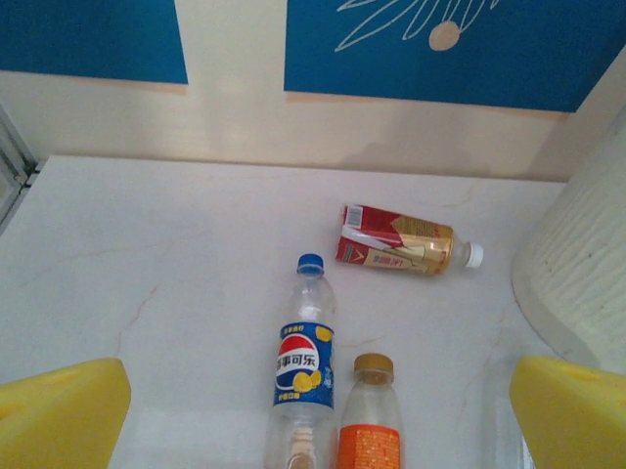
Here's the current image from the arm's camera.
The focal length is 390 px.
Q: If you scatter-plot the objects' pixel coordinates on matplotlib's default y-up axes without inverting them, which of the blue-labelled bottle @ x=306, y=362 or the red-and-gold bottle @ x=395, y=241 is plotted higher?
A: the blue-labelled bottle
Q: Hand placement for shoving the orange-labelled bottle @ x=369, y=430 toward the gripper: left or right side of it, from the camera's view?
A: right
